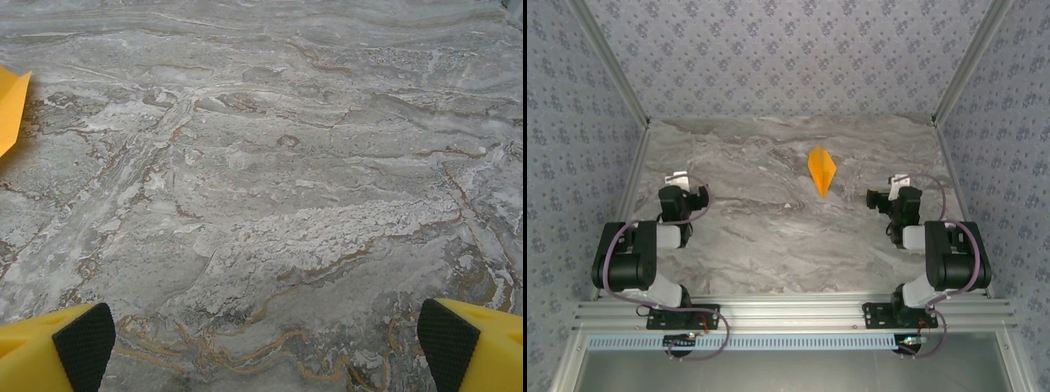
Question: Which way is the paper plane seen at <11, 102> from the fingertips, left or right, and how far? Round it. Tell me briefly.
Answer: Approximately 7 inches to the left.

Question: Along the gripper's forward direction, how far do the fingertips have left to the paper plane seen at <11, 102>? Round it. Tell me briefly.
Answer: About 7 inches, forward only.

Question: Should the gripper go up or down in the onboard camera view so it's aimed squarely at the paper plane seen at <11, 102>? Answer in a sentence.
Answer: That's a move up.

